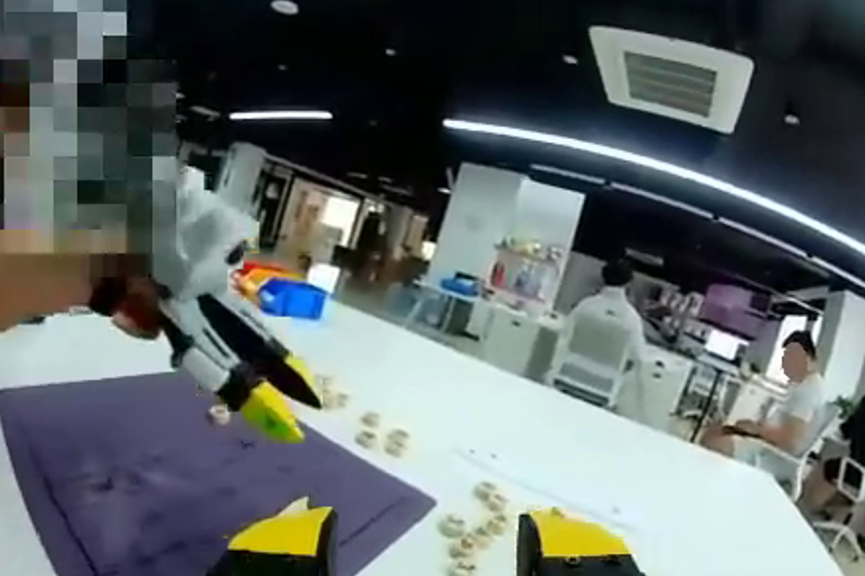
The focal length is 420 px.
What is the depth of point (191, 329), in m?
0.252
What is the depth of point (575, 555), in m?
0.076
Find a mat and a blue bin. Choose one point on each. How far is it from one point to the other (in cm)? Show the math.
Mat: at (161, 476), depth ~ 30.8 cm
Blue bin: at (295, 297), depth ~ 103.7 cm
Gap across the image ~ 22.1 cm
Depth gap = 103.7 - 30.8 = 72.9 cm
Straight-line distance = sqrt(gap across the image**2 + depth gap**2) = sqrt(22.1**2 + 72.9**2) = 76.2 cm
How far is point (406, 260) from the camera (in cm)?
517.6
